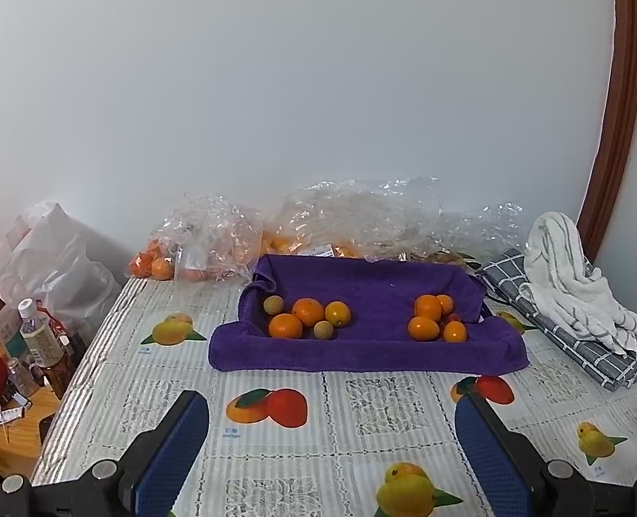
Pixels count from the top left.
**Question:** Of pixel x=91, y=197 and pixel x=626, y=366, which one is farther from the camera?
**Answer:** pixel x=91, y=197

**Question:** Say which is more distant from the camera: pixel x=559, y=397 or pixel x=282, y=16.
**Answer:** pixel x=282, y=16

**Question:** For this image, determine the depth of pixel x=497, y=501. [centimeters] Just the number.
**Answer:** 6.7

